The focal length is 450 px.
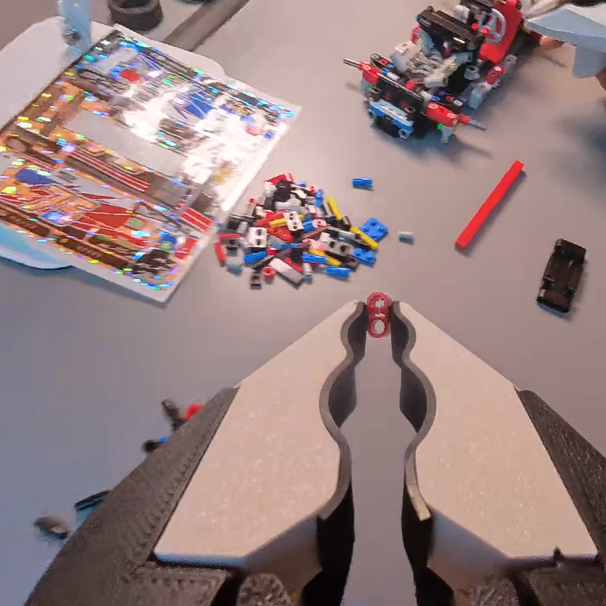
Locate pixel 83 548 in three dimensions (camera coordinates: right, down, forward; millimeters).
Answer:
(-31, 36, 68)

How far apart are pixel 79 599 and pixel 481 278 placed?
29.2cm

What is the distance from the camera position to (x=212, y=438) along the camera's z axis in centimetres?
8.5

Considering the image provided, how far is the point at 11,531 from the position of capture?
240 mm

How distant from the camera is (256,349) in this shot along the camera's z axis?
0.284m

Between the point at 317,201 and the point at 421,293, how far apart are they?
0.338ft

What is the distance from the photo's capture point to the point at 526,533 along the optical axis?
0.059 m

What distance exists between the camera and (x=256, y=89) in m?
0.402

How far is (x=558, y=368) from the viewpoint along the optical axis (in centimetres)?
26.4

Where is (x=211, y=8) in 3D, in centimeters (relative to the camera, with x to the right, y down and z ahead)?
(-7.4, -26.4, 46.2)

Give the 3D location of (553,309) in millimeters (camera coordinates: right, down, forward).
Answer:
(176, 5, 286)

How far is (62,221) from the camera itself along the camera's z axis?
0.329 m

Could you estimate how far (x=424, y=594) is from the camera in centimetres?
20.6

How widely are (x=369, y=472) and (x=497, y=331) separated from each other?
127 mm

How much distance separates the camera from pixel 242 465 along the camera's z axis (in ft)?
0.257
